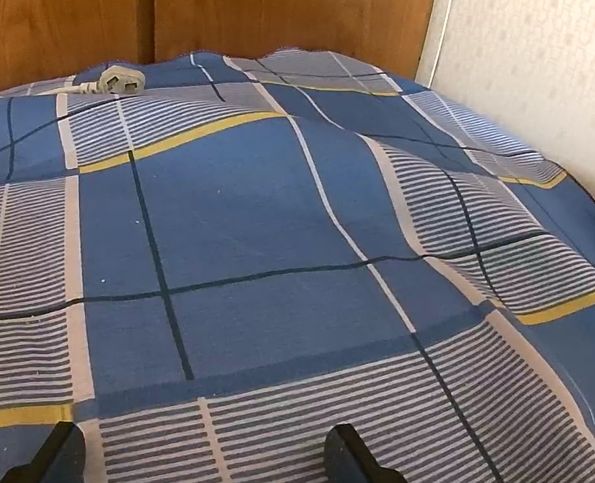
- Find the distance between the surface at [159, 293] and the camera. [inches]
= 5.8
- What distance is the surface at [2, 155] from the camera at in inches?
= 8.1
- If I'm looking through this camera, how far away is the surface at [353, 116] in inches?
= 13.3
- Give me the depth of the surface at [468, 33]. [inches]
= 18.1
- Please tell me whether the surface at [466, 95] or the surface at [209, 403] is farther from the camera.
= surface at [466, 95]
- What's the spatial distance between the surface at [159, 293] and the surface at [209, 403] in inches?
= 2.0
